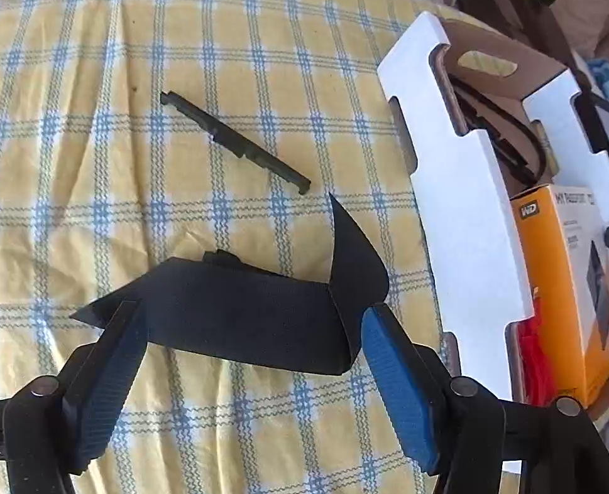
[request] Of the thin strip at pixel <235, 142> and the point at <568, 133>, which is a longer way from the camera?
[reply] point at <568, 133>
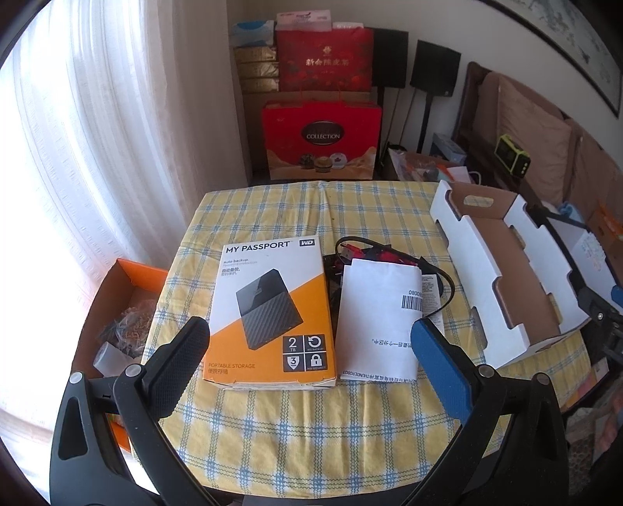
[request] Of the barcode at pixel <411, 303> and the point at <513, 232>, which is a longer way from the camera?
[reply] point at <513, 232>
